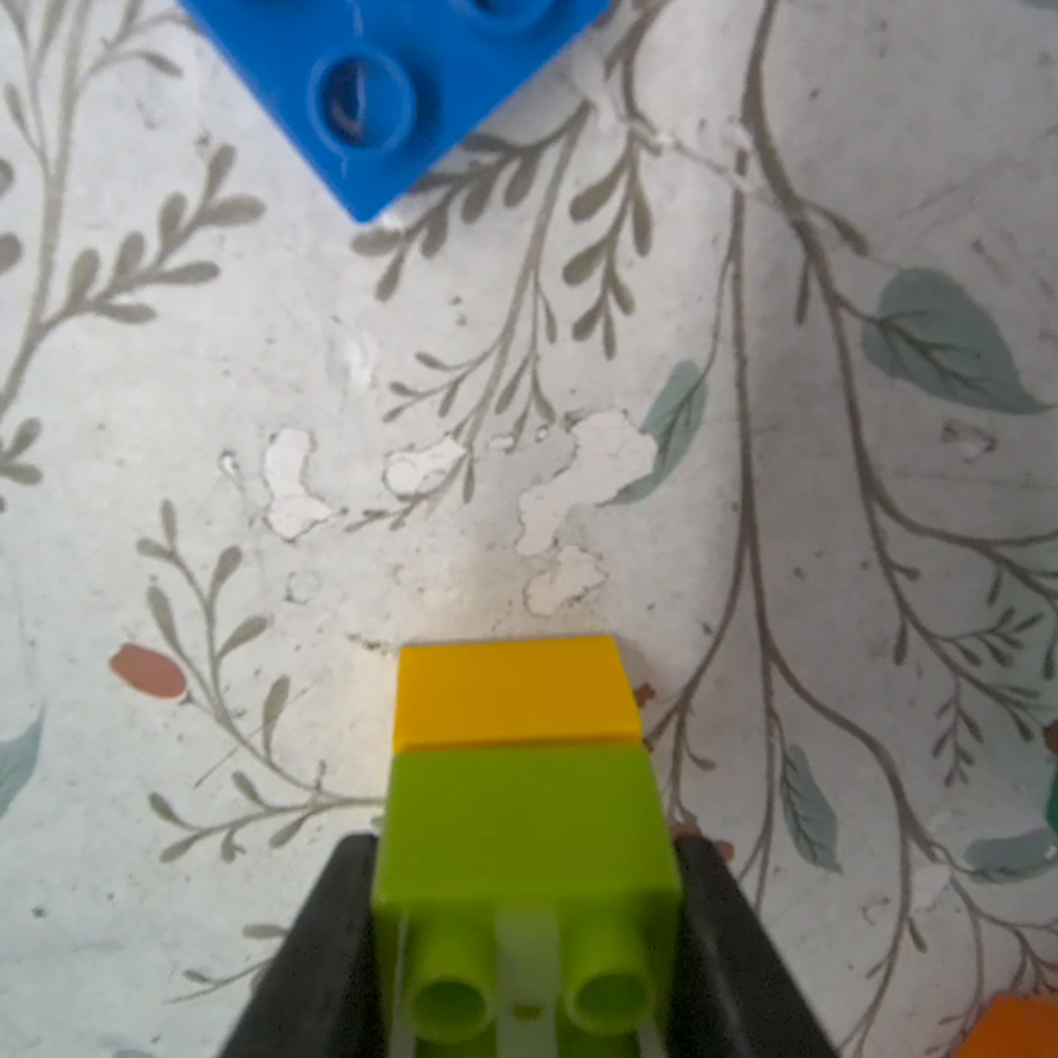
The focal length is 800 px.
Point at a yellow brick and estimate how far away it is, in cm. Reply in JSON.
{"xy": [511, 704], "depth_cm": 10.5}
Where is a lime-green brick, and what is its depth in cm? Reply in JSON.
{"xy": [523, 846], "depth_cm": 8.6}
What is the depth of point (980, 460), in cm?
11.7
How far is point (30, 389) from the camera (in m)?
0.099
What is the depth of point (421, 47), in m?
0.077
